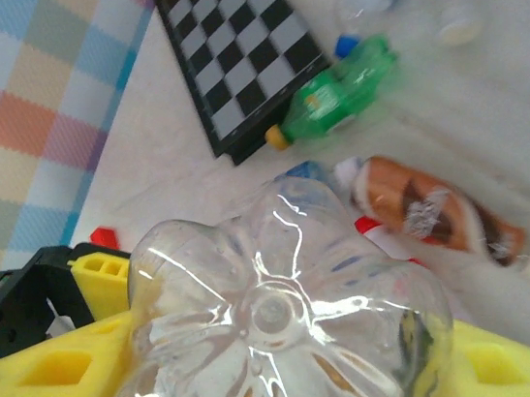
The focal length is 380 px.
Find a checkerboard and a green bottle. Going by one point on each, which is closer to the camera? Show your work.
Checkerboard: at (246, 50), depth ≈ 49.3 cm
Green bottle: at (341, 92), depth ≈ 38.5 cm
Compare the depths: 38.5 < 49.3
Answer: green bottle
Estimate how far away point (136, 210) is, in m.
0.610
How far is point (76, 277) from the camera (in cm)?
22.1
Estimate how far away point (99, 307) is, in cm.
23.1
